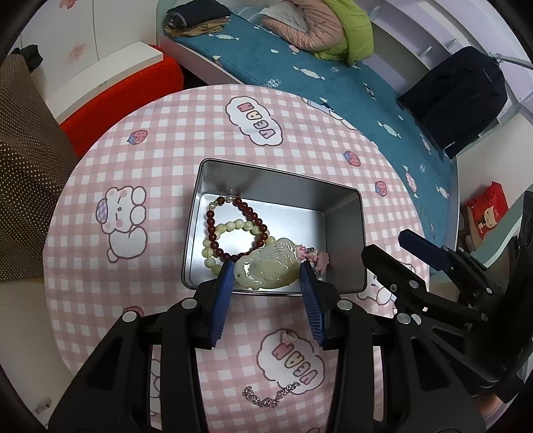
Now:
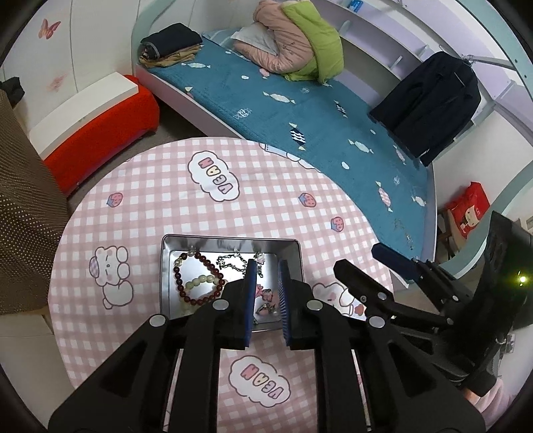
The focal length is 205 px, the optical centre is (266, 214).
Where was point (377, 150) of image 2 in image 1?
[404, 135]
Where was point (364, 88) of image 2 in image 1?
[392, 74]
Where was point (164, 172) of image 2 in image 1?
[198, 112]
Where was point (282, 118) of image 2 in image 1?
[313, 92]
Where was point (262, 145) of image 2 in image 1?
[305, 99]
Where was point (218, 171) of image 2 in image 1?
[259, 116]
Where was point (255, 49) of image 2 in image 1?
[285, 25]
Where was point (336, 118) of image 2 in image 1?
[365, 99]
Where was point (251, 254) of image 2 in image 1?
[295, 209]
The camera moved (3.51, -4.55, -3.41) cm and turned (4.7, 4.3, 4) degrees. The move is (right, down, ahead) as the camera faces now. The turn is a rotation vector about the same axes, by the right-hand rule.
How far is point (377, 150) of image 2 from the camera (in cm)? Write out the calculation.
In image 1: (404, 135)
Lens distortion: too large to triangulate
Estimated depth ≈ 103.3 cm
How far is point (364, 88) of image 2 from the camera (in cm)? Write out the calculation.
In image 1: (392, 74)
Lens distortion: too large to triangulate
Estimated depth ≈ 126.6 cm
